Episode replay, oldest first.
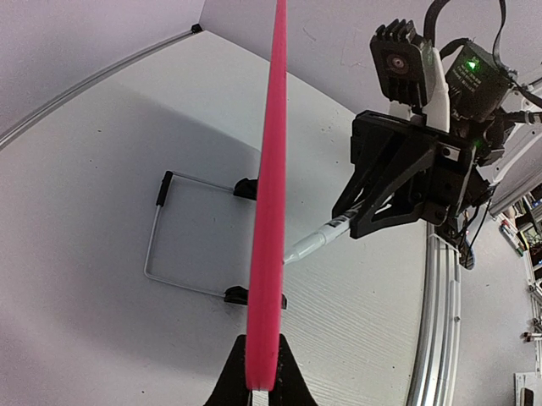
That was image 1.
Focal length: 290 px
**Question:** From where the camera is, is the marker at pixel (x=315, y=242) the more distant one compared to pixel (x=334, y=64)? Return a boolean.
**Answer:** false

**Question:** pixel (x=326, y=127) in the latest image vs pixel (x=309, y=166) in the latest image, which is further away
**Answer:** pixel (x=326, y=127) in the latest image

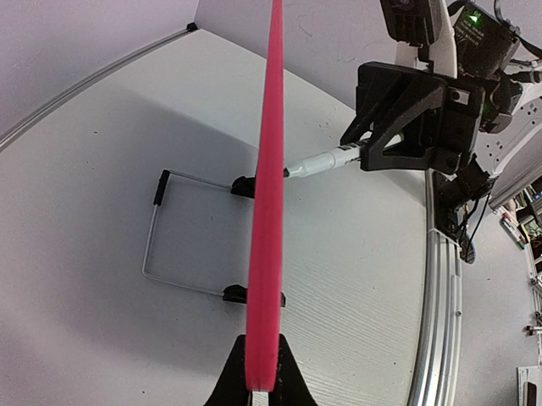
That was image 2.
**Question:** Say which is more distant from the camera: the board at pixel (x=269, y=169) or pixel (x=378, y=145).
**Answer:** pixel (x=378, y=145)

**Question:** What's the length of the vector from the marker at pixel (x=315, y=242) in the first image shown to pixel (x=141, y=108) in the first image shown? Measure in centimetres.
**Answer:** 42.4

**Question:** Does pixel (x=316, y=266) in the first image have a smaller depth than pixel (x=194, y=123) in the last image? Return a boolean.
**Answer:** true

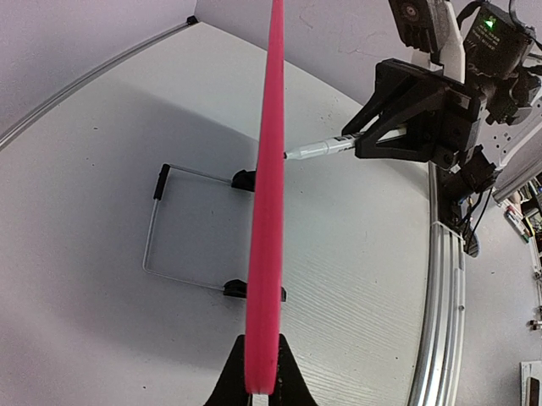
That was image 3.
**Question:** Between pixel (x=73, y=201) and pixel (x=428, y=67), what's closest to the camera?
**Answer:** pixel (x=428, y=67)

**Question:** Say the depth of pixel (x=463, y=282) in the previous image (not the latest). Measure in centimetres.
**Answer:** 47.7

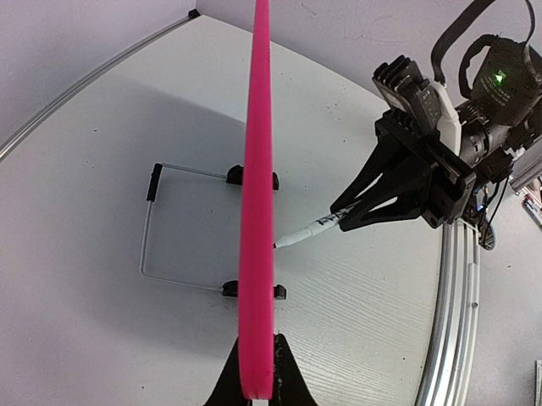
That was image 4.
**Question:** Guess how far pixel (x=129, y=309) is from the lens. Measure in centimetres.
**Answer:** 28.3

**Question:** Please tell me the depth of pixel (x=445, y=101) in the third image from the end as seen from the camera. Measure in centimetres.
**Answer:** 17.2

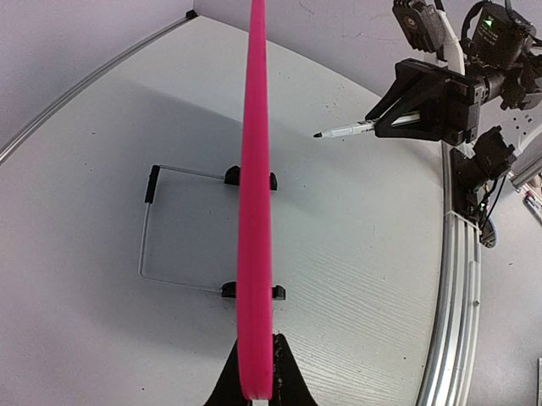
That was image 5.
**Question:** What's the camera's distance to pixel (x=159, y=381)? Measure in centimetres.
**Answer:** 25.1

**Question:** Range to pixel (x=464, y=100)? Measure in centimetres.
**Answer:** 21.3

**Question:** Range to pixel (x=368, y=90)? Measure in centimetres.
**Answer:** 63.7

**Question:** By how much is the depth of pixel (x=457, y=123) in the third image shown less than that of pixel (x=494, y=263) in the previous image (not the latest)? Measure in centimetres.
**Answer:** 26.7

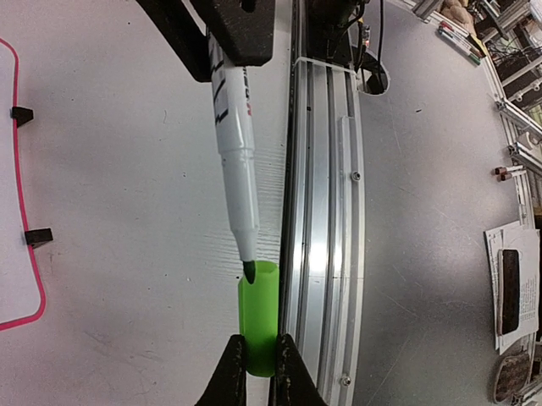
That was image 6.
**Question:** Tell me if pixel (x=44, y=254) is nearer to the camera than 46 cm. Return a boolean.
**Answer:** true

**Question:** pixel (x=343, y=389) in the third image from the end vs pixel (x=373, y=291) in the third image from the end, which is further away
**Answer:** pixel (x=373, y=291) in the third image from the end

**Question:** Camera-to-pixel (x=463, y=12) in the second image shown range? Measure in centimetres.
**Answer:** 17.4

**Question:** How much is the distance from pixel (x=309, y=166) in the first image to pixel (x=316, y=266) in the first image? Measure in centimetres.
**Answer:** 19.4

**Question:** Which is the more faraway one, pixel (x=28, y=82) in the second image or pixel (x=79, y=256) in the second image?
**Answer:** pixel (x=28, y=82) in the second image

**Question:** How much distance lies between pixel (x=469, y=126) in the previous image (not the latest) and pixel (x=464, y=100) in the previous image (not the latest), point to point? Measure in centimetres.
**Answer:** 2.6

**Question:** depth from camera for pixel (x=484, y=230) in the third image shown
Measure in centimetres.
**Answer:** 58.9

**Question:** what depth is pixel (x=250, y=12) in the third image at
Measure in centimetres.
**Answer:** 65.0

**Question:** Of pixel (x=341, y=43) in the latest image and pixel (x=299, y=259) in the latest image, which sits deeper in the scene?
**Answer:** pixel (x=341, y=43) in the latest image

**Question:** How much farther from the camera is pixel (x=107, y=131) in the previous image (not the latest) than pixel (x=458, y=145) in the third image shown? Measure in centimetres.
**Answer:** 20.1

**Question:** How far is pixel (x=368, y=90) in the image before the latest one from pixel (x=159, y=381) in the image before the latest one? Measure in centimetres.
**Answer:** 70.1

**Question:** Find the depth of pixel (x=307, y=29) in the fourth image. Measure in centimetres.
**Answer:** 62.5

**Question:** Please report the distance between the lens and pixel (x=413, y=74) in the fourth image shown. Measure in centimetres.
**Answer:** 14.0

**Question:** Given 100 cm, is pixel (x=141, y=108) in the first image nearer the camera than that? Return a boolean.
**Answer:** true

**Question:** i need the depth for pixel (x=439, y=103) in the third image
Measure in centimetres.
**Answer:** 18.0

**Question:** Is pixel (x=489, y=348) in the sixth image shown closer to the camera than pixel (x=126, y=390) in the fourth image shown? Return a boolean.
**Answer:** false

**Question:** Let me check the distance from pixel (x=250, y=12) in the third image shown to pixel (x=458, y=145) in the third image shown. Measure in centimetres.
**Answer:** 66.5

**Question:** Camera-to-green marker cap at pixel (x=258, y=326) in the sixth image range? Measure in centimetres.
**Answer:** 8.3

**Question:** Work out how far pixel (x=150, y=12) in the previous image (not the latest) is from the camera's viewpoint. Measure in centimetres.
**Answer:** 54.0

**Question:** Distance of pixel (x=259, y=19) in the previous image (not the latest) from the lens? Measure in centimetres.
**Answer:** 10.3

